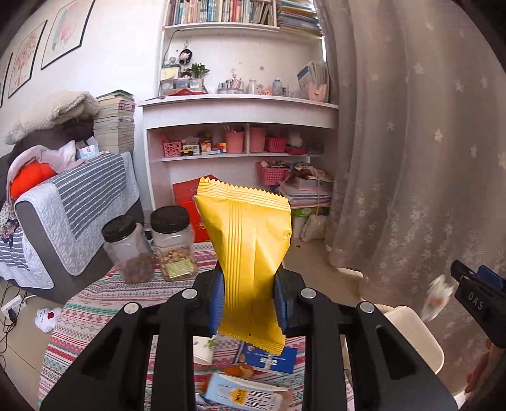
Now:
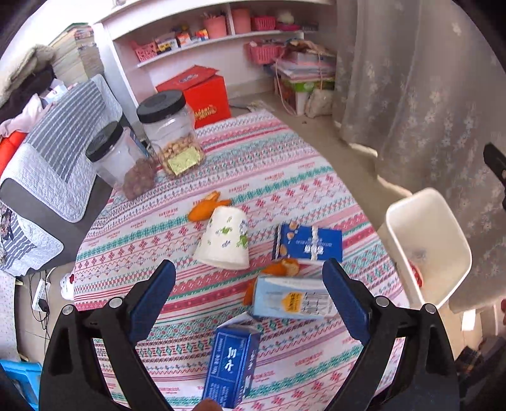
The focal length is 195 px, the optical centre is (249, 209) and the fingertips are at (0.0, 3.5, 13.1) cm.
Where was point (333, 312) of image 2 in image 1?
[274, 408]
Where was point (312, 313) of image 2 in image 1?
[255, 407]
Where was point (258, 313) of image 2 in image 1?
[210, 398]
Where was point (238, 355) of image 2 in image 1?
out of view
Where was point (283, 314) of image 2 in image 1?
[230, 403]
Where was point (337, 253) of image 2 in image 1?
[289, 367]
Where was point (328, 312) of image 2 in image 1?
[270, 408]
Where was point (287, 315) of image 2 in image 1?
[234, 404]
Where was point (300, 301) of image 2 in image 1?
[245, 396]
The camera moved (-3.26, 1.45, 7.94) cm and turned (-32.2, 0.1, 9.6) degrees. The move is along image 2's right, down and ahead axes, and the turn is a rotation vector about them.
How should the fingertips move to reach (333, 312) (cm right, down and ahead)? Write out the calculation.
Same point in image 1: (274, 408)
Lens distortion: too large to triangulate
Depth ≈ 20.3 cm
Right of the camera ≈ 10.6 cm
Down from the camera ≈ 12.9 cm
Offset = (right, down, depth) - fingertips = (10.6, 12.9, 20.3) - (0.0, 3.5, 13.1) = (10.6, 9.4, 7.2) cm
If I closed now, would that point be between the fingertips? no
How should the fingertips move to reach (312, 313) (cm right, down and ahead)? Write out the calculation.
Same point in image 1: (255, 407)
Lens distortion: too large to triangulate
Depth ≈ 20.7 cm
Right of the camera ≈ 7.9 cm
Down from the camera ≈ 12.8 cm
Offset = (right, down, depth) - fingertips = (7.9, 12.8, 20.7) - (0.0, 3.5, 13.1) = (7.9, 9.3, 7.6) cm
If I closed now, would that point be between the fingertips? no
